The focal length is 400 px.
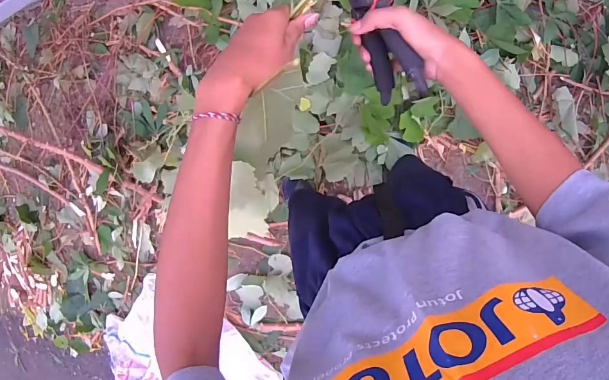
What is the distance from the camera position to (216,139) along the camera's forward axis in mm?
332

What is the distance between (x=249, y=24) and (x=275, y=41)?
3.3 cm

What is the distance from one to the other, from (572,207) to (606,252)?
0.211ft

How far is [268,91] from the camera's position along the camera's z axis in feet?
1.397

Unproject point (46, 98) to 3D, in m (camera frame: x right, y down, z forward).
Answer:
(-1.261, -0.396, 1.565)

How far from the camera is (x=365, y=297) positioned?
0.333 m

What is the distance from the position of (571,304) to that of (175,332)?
0.311m

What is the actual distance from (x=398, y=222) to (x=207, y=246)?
221 millimetres

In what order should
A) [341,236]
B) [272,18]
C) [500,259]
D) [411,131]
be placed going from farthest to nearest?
1. [411,131]
2. [341,236]
3. [272,18]
4. [500,259]

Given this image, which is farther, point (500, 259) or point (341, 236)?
point (341, 236)

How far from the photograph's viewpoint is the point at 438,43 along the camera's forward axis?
14.47 inches

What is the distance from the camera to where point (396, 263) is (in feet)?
1.106

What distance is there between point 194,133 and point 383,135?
0.996m

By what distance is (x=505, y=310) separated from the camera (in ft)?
0.752

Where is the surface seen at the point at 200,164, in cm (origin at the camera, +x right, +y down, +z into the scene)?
(-9.0, -2.1, 33.3)

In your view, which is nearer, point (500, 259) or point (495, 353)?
point (495, 353)

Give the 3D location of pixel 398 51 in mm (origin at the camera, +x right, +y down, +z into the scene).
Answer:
(98, -147, 393)

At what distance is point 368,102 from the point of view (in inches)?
50.43

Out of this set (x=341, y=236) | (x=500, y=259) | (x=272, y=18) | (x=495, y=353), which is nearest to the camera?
(x=495, y=353)

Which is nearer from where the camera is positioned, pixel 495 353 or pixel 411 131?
pixel 495 353

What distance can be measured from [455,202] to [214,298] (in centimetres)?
29.9

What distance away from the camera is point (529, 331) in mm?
206

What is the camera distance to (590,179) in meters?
0.304
